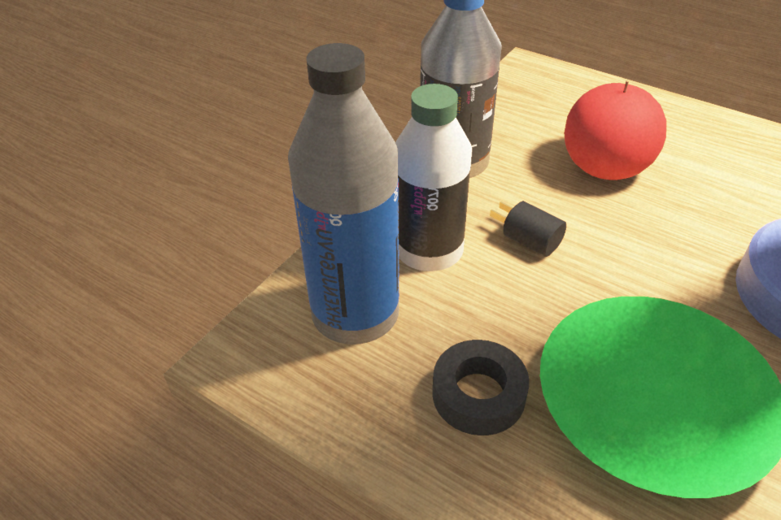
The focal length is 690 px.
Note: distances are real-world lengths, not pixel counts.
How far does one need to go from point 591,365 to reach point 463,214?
0.449 feet

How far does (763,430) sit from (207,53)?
8.490ft

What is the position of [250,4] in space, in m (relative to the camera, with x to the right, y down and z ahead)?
(-0.593, -1.088, 2.944)

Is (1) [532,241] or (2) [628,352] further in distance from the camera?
(1) [532,241]

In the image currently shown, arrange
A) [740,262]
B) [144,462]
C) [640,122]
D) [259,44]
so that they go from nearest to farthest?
1. [740,262]
2. [640,122]
3. [144,462]
4. [259,44]

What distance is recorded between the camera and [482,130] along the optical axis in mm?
573

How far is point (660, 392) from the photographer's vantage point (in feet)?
1.445

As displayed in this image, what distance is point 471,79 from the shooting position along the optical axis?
532mm

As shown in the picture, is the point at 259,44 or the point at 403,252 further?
the point at 259,44

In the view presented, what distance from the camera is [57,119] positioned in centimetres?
235.0

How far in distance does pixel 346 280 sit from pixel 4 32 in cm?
296.9

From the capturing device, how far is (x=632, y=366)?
0.455 meters

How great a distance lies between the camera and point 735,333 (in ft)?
1.483

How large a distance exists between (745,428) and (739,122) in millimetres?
355

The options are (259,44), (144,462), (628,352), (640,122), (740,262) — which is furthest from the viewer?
(259,44)

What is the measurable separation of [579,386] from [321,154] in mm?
220

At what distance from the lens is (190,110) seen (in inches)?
93.67

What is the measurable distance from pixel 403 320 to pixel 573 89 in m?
0.348

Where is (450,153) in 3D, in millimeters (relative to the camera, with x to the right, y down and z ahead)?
(39, -70, 456)

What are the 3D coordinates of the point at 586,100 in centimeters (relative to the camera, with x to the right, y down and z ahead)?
(16.0, -13.1, 56.6)

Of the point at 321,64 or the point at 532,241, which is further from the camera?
the point at 532,241

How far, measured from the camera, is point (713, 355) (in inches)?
17.79

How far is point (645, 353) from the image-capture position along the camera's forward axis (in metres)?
0.463
